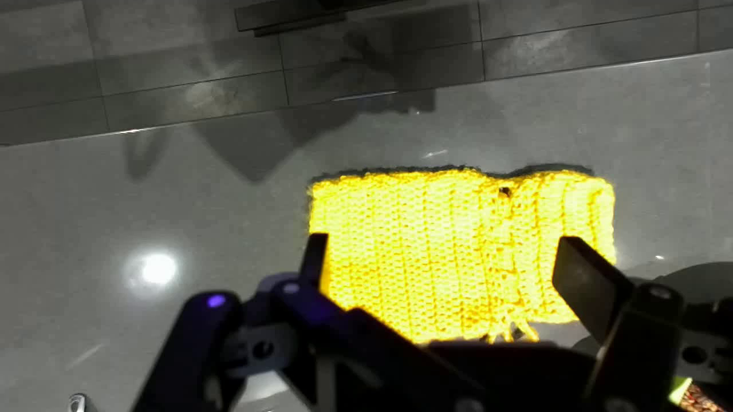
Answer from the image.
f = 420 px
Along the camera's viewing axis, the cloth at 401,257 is 0.40 m out.
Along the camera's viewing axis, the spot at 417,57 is 1.26 m out.
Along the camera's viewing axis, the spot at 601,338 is 0.13 m out.
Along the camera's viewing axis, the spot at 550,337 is 0.43 m out.
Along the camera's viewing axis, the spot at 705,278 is 0.41 m out.
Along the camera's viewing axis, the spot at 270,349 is 0.11 m out.
